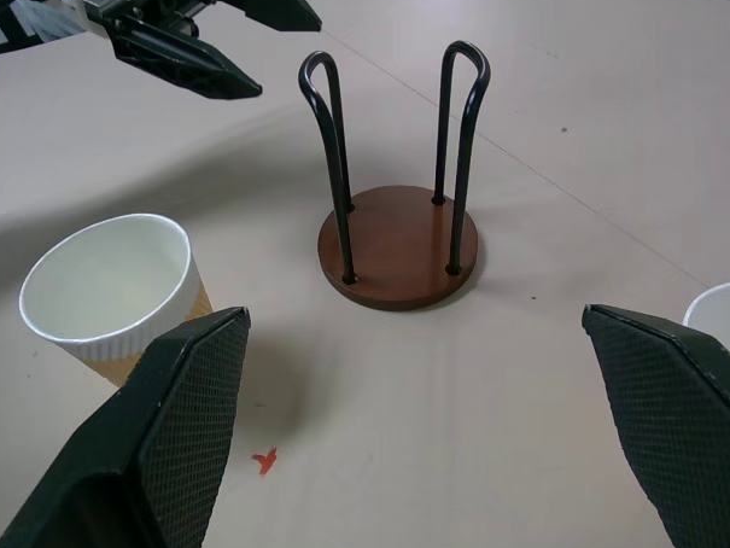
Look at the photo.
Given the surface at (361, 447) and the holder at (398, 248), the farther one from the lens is the holder at (398, 248).
